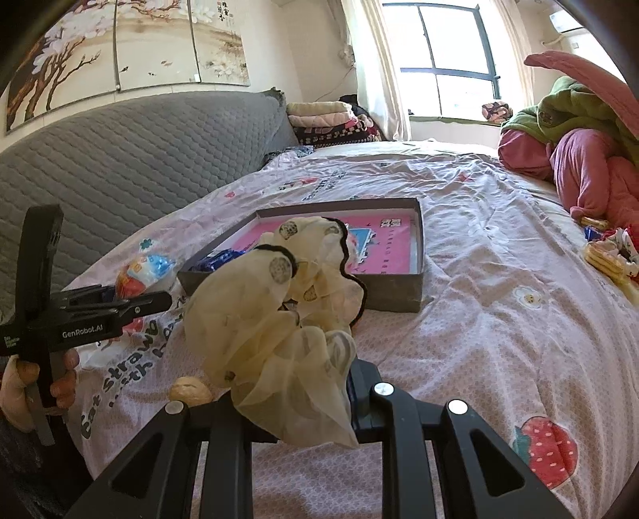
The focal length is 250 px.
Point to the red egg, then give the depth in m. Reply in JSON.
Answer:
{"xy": [140, 274], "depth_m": 0.177}

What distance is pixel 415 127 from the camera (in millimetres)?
2230

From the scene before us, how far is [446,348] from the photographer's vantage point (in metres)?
0.16

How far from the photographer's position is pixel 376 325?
0.19m

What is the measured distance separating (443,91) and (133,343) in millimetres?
3831

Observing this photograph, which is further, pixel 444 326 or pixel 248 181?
pixel 248 181

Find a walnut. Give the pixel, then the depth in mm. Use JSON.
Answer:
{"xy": [190, 391], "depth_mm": 149}

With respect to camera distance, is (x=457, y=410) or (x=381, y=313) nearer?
(x=457, y=410)

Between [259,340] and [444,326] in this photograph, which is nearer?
[259,340]

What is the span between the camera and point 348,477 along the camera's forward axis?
100 millimetres

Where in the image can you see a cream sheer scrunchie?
(276, 311)

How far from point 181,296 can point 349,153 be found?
46.36 inches

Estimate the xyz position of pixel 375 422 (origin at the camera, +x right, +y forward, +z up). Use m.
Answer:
(0.018, 0.066, -0.045)

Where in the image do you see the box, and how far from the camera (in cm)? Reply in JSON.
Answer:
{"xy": [399, 294], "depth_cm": 19.6}

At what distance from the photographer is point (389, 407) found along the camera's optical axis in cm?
7.0

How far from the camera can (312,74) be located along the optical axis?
82.31 inches

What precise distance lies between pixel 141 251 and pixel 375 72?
2720 mm

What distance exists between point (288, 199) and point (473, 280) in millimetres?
465

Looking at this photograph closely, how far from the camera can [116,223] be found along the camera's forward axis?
0.60 metres

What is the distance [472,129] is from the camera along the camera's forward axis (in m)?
1.97

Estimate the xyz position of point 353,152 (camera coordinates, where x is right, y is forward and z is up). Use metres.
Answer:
(0.194, 1.184, 0.684)
